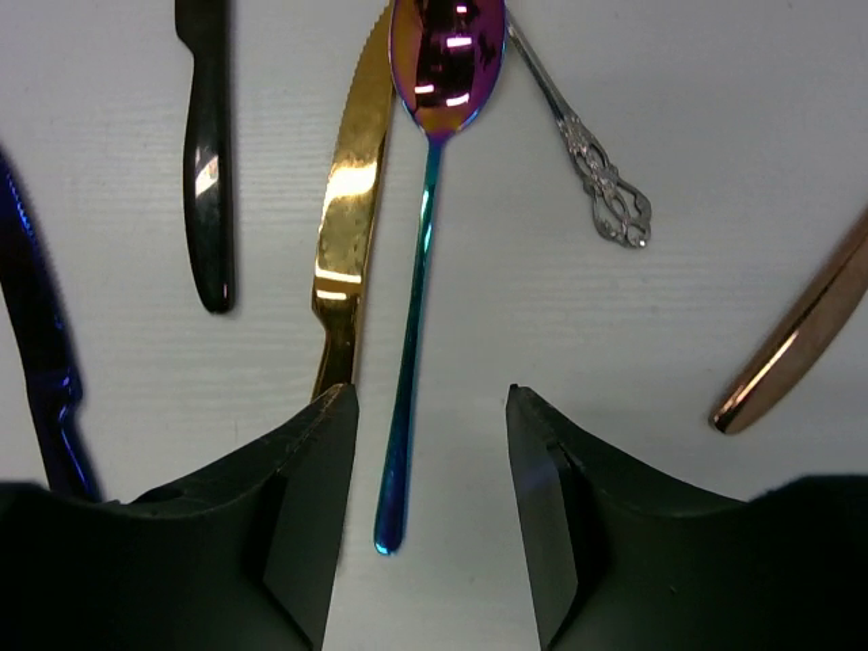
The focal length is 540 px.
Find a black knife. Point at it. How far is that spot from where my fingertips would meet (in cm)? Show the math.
Where the fingertips would meet: pixel (429, 398), depth ≈ 14.9 cm
Black knife: pixel (206, 197), depth ≈ 19.3 cm
Ahead = object depth - fingertip depth = 19.3 - 14.9 = 4.4 cm
Right of the fingertips ≈ -8.1 cm
Down from the fingertips ≈ -6.7 cm
Total distance = sqrt(ahead^2 + right^2 + down^2) = sqrt(4.4^2 + (-8.1)^2 + (-6.7)^2) = 11.4 cm
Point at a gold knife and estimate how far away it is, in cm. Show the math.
Location: (360, 149)
Edge pixels: (325, 197), (376, 204)
Size in pixels = sqrt((376 - 325)^2 + (204 - 197)^2) = 51 px
Physical size ≈ 1.9 cm
Depth = focal length * physical size / size in pixels = 540 * 1.9 / 51 = 20.1 cm
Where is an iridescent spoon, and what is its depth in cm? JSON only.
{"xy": [444, 41], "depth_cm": 17.4}
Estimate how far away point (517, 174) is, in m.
0.190
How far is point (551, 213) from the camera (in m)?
0.190
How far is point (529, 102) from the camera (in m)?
0.188
